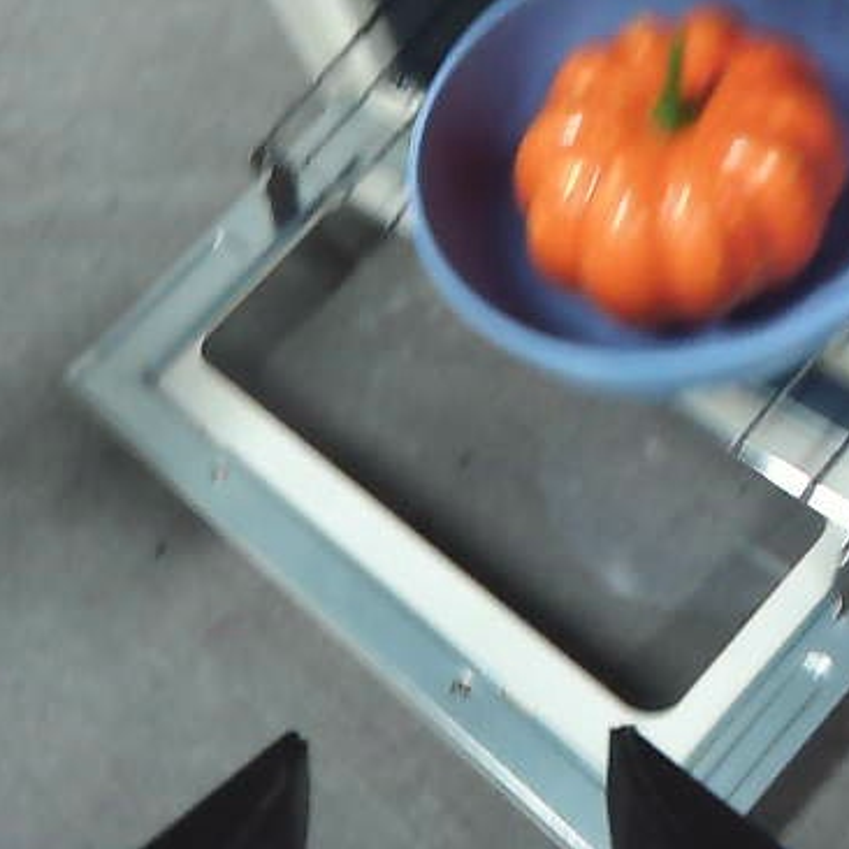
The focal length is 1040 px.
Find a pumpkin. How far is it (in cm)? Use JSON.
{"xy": [680, 156], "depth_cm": 25.1}
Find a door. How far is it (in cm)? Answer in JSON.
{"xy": [390, 588], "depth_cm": 33.6}
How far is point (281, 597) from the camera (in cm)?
38.1
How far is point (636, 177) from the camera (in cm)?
25.4
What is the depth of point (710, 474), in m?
0.361
